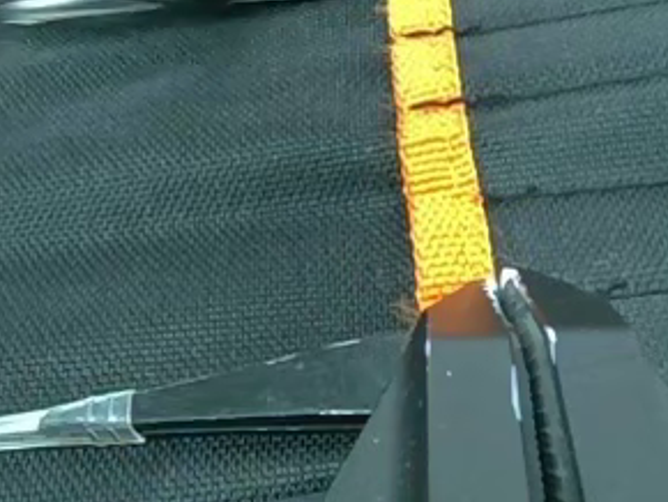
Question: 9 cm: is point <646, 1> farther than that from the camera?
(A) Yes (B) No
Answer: A

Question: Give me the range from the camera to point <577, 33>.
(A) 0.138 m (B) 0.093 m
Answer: A

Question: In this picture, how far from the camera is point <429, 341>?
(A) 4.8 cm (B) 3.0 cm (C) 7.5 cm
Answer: C

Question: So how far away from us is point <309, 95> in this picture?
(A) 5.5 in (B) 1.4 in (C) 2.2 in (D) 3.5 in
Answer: A

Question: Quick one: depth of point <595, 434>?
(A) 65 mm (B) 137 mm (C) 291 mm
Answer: A

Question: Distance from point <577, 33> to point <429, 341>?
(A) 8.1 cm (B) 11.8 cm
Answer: A

